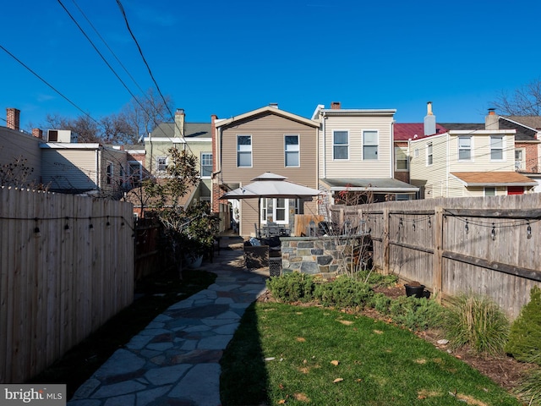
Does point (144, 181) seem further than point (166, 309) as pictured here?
Yes

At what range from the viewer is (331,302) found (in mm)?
6398

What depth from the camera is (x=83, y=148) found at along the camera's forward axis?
21.5 m

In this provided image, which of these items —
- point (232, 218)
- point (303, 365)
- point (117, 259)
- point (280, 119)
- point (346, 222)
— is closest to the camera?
point (303, 365)

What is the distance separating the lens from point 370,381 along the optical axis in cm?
349

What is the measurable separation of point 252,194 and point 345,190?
6.44 m

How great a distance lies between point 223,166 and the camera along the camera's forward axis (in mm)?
18219

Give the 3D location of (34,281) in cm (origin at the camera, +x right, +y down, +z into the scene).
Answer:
(-220, 73, 345)

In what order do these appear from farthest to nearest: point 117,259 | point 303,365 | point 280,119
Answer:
point 280,119, point 117,259, point 303,365

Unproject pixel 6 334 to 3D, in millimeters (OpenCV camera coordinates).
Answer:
(-2151, 1071, 3020)

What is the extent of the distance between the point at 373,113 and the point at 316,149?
3.36 m

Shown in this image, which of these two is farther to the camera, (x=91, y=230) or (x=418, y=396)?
(x=91, y=230)

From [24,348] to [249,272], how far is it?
263 inches

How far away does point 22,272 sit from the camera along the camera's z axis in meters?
3.27

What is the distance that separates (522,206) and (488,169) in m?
19.1

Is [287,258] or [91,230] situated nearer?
[91,230]

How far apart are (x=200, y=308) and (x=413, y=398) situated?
160 inches

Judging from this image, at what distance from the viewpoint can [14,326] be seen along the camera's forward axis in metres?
3.14

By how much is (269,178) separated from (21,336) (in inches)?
357

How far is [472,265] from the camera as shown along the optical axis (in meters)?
5.10

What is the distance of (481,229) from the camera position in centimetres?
495

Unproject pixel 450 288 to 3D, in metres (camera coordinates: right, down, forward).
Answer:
(2.74, 1.31, 5.66)

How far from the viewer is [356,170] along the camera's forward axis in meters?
18.8
